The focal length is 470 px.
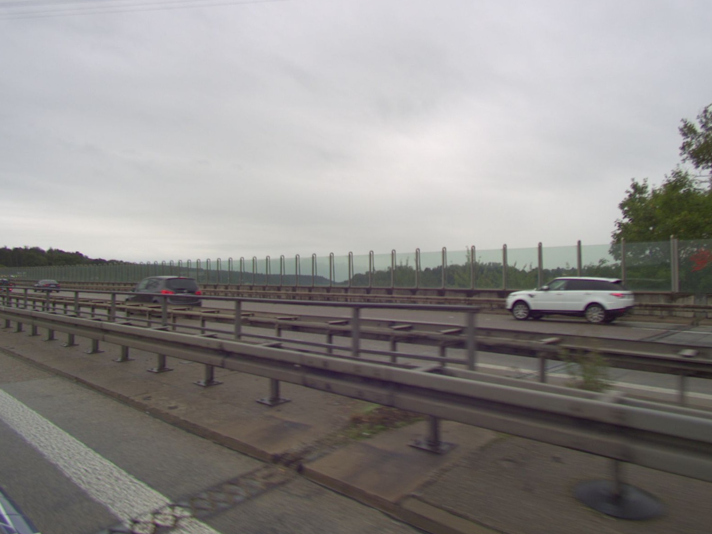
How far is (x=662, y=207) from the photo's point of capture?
2399 cm

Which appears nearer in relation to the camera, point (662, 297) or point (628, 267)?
point (662, 297)

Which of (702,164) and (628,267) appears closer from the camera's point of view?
(628,267)

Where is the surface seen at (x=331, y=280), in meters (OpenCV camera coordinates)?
(-1.83, 0.94, 35.70)

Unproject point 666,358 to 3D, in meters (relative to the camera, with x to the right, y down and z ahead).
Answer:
(10.73, 3.08, 16.14)

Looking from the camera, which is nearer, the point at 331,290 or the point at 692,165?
the point at 331,290

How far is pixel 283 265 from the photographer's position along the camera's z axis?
4002cm

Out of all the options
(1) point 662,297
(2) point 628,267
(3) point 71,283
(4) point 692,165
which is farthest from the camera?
(3) point 71,283

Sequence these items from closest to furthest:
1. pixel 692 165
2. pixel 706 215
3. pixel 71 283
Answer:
1. pixel 706 215
2. pixel 692 165
3. pixel 71 283

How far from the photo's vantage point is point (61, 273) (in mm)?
81319

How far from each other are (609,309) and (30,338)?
59.8 feet

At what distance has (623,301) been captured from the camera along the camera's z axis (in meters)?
17.1

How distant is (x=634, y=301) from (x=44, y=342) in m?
18.2

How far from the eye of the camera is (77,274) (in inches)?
2989

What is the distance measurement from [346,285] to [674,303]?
2155 cm

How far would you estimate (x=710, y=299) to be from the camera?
64.4 feet

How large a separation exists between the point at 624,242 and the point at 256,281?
2954 cm

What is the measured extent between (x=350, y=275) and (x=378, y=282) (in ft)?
15.3

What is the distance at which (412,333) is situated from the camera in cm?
1417

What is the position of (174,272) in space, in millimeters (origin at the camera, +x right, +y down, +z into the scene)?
(-20024, 639, 52941)

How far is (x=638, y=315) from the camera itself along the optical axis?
55.2ft

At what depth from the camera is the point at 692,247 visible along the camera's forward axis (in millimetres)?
22842

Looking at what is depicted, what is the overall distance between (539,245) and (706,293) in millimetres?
7548
